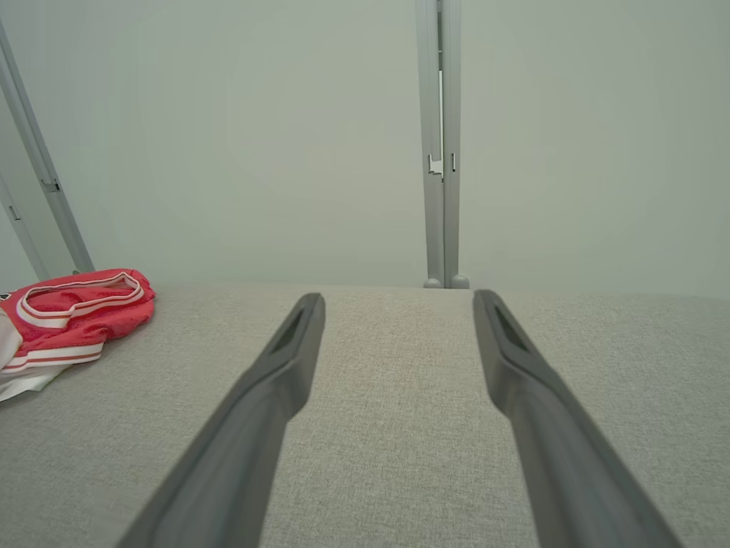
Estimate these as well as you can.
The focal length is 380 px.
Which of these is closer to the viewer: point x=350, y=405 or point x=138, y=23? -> point x=350, y=405
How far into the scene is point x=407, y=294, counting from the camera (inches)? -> 18.7
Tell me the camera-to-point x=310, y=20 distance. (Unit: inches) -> 25.3
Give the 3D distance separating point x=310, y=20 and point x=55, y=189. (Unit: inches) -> 30.6
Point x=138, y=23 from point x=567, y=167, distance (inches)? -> 33.6
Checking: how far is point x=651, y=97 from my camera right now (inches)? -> 22.1
